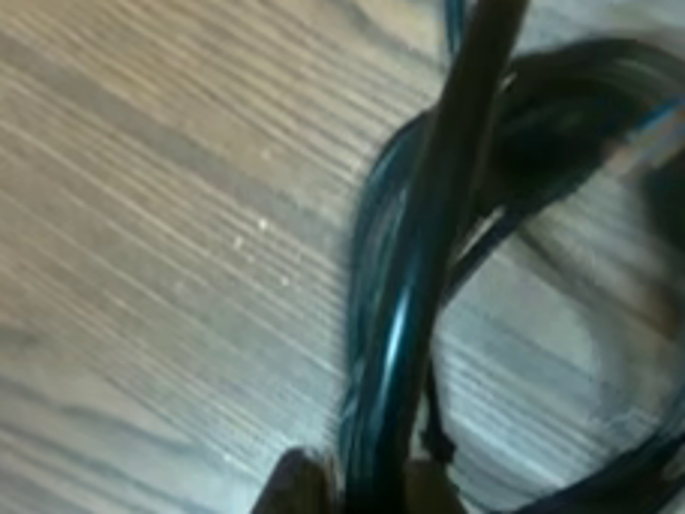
how far between the point at <653, 287> and the point at <73, 7>
(in inches)
8.3

The point at <124, 46> is how far from the camera in inches?
12.8

Which lies at the greater depth: the point at <416, 464> or the point at <73, 7>?
point at <73, 7>

Looking at this photo, is the point at <19, 49> or the point at <653, 287> farther from where the picture was taken?
point at <19, 49>

Check which of the point at <118, 398> and the point at <380, 4> is farther from the camera.
point at <118, 398>

